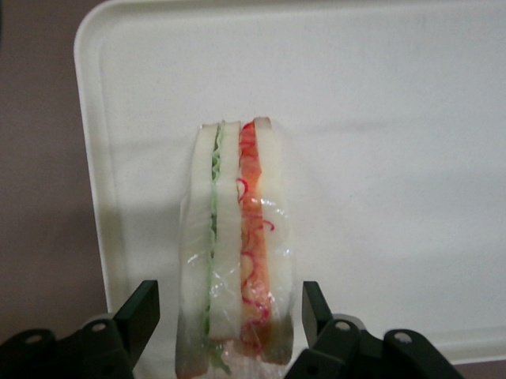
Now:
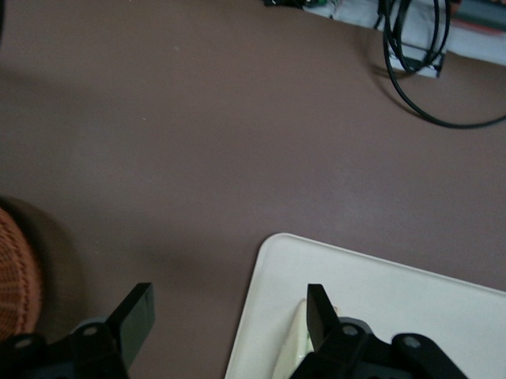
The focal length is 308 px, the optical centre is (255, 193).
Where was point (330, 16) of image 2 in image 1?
out of view
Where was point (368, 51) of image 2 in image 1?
out of view
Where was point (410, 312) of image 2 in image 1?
[405, 81]
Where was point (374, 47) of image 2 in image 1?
out of view
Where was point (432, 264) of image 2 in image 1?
out of view
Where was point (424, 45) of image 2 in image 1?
out of view
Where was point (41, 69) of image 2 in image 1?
out of view
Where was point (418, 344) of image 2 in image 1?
on the gripper
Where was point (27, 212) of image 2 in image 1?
out of view
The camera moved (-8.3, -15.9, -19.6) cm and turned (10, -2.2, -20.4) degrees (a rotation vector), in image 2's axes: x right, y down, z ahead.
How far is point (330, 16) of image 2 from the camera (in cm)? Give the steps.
Same point in image 1: out of view, so can't triangulate
Estimated depth ≈ 44.5 cm
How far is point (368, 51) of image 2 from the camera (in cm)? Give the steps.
Same point in image 1: out of view, so can't triangulate
Estimated depth ≈ 43.9 cm
